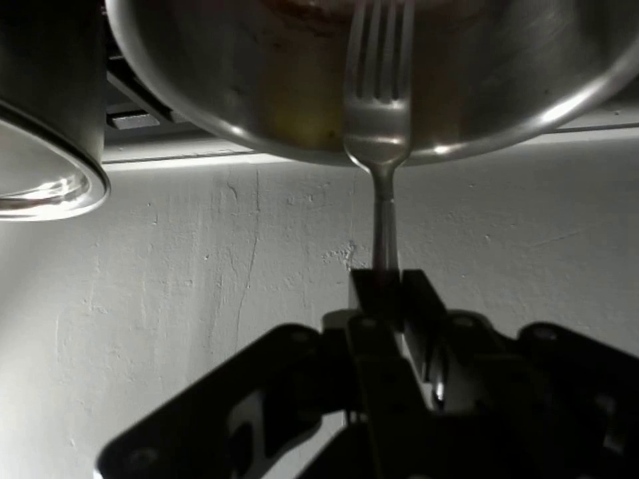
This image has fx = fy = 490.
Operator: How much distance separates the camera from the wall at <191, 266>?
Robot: 0.455 m
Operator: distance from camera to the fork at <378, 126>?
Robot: 0.181 m
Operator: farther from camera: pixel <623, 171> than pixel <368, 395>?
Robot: Yes
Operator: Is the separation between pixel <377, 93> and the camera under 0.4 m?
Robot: Yes
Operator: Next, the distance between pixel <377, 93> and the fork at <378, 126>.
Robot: 0.013 m
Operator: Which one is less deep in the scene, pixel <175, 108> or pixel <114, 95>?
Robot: Pixel <175, 108>
